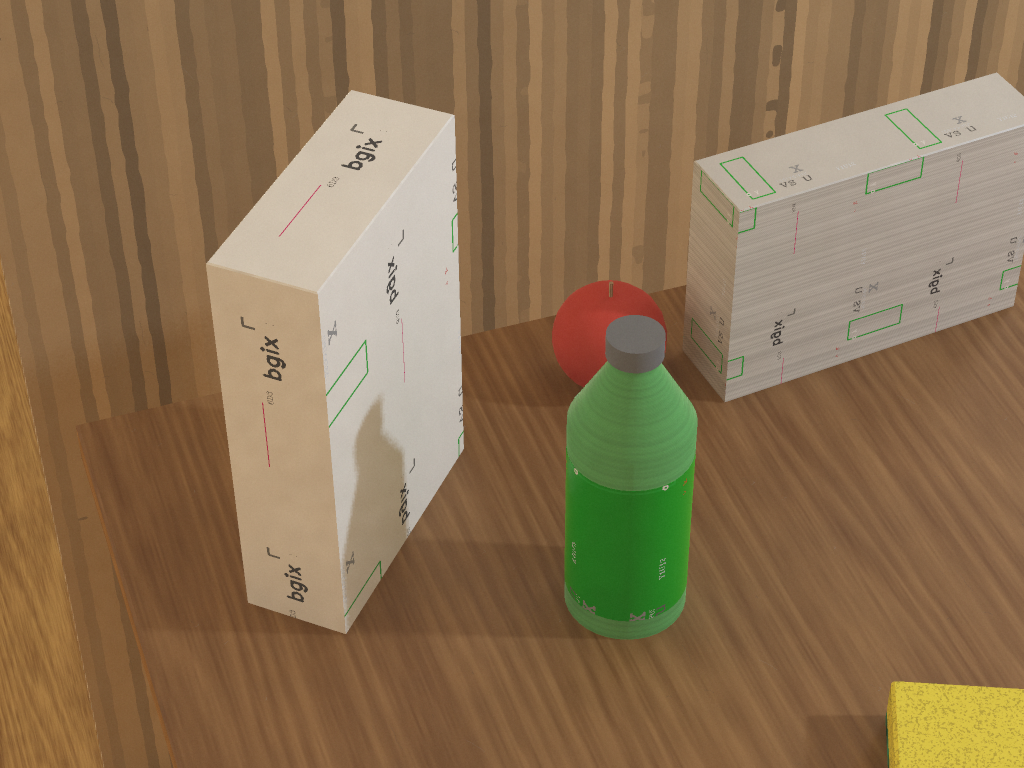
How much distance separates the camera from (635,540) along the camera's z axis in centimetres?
116.9

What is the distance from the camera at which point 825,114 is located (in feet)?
5.877

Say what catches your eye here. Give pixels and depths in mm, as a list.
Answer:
- bottle (629, 488): 1144 mm

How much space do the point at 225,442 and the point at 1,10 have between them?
361mm

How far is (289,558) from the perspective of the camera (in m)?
1.201

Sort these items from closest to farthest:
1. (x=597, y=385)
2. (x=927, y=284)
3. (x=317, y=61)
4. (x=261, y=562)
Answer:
(x=597, y=385)
(x=261, y=562)
(x=927, y=284)
(x=317, y=61)

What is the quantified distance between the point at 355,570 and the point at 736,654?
21.2 centimetres

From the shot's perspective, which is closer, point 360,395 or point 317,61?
point 360,395

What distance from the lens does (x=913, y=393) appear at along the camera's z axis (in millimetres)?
1369

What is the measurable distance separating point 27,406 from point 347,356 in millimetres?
1359

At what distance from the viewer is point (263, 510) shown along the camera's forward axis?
118.4 cm

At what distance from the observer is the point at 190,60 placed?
156.0cm

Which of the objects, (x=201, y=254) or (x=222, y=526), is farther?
(x=201, y=254)

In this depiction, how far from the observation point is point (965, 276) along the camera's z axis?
4.558 ft

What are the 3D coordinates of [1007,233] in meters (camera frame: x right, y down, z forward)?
(0.307, -0.093, 1.381)

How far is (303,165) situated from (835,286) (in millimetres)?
367

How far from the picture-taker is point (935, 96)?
134.8cm

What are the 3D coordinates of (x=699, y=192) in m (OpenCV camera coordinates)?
(0.110, -0.112, 1.307)
